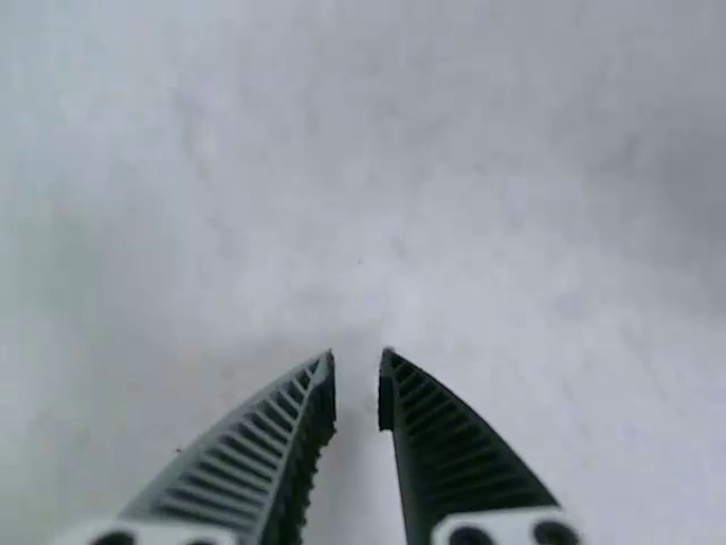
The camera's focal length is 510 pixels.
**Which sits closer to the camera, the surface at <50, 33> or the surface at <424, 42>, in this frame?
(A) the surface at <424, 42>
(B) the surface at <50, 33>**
A

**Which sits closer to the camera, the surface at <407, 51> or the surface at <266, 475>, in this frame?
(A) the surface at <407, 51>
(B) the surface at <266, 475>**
B

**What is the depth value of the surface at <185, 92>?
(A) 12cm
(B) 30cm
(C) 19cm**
C

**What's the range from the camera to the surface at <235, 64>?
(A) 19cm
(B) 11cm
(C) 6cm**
A

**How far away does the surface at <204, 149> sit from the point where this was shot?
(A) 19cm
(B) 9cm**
A

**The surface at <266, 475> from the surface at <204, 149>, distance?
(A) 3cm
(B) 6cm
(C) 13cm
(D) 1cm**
C

